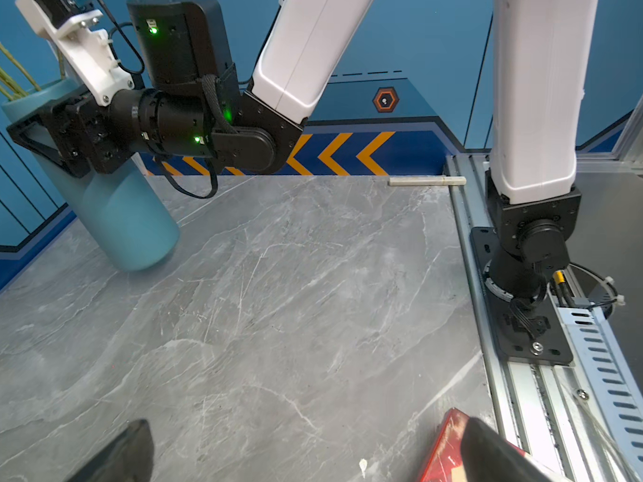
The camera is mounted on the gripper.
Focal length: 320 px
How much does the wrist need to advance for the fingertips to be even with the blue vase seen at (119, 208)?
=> 30.9 cm
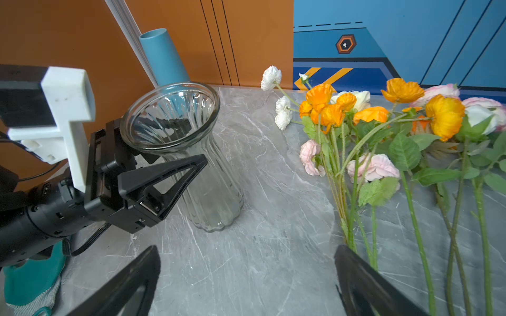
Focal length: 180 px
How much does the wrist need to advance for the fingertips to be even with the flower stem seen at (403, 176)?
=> 17.7 cm
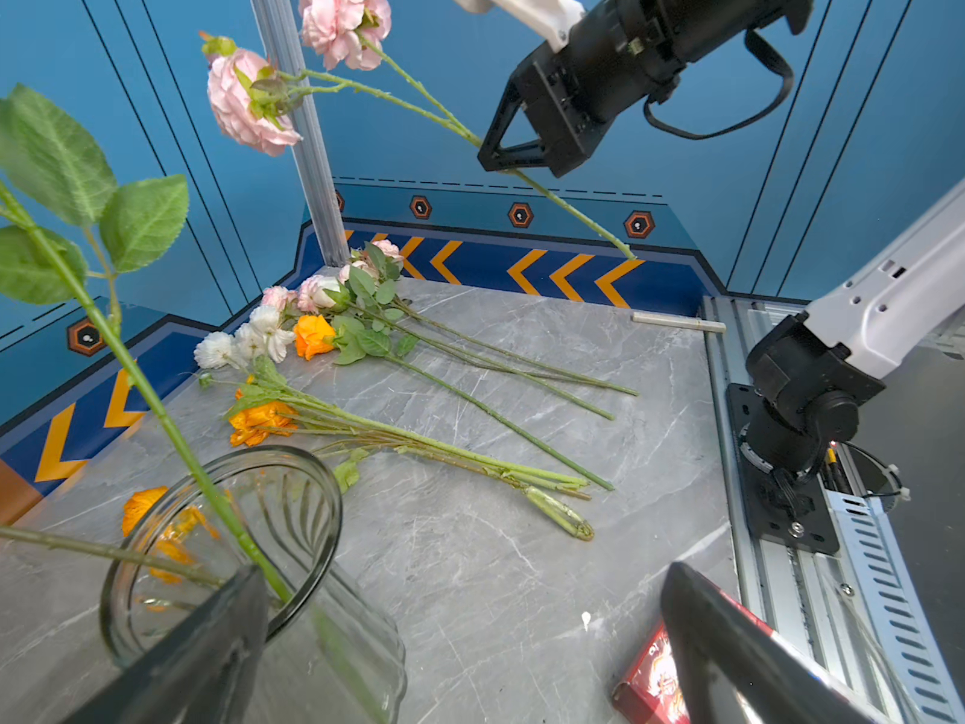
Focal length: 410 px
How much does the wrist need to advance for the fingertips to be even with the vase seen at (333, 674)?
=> 6.4 cm
